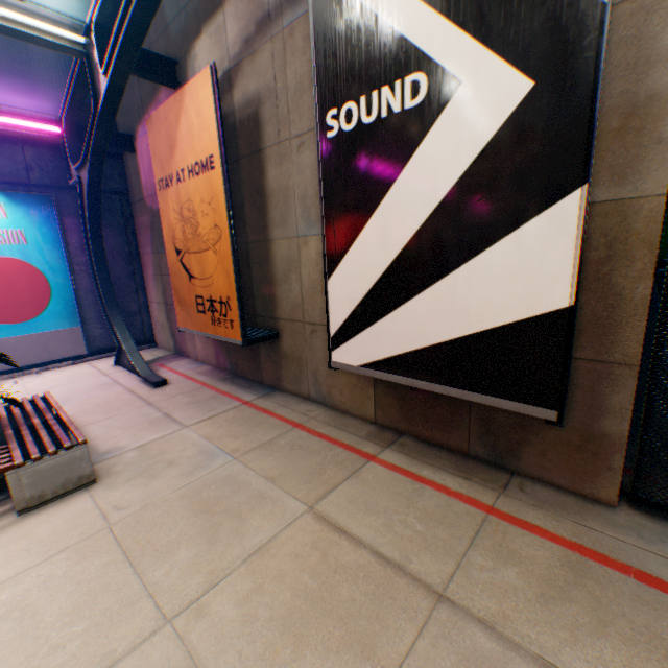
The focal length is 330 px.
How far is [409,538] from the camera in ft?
10.4

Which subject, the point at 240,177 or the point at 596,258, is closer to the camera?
the point at 596,258

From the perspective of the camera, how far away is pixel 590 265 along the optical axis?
10.4 feet

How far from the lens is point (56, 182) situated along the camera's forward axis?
29.3 feet

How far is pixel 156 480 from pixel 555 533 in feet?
14.7

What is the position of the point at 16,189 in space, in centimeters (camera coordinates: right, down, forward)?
(-798, -363, 839)

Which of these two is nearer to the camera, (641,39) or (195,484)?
(641,39)

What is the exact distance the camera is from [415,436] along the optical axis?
491 centimetres

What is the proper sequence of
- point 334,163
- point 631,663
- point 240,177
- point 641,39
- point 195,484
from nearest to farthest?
point 631,663, point 641,39, point 334,163, point 195,484, point 240,177

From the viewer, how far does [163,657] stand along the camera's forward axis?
232cm

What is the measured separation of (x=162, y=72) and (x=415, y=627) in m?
9.78

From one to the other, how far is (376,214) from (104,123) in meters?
6.48

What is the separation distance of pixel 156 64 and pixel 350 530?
9.13m

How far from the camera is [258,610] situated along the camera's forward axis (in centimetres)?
260

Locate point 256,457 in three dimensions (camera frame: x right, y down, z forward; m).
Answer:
(-1.07, 1.71, 4.61)

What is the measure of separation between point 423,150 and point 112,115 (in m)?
6.63

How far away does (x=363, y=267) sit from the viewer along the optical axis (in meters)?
3.87

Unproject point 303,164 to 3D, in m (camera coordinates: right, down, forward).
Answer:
(-0.49, -2.70, 5.31)

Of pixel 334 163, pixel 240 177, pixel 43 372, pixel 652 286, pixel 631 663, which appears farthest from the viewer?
pixel 652 286

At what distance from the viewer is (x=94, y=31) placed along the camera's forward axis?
19.0ft

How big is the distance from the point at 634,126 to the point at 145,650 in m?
5.54

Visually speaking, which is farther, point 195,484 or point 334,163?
point 195,484

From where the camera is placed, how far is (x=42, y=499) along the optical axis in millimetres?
3865
